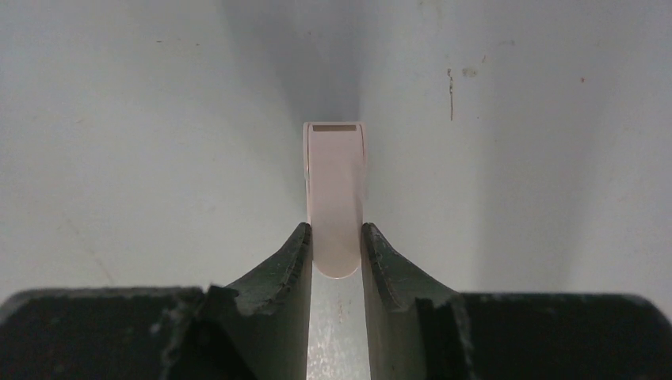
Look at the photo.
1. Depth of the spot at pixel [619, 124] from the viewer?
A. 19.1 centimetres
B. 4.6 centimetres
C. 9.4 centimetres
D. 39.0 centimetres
A
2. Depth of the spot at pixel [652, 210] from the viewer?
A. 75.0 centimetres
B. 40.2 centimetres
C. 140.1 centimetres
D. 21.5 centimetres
D
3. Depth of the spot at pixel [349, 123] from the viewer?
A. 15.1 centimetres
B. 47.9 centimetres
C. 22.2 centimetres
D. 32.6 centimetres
A
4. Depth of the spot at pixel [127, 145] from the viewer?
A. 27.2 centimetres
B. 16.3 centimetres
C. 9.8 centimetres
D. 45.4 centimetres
B
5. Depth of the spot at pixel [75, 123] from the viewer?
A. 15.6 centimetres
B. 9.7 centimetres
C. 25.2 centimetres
A
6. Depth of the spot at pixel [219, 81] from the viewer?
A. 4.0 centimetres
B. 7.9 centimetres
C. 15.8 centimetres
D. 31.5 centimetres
C
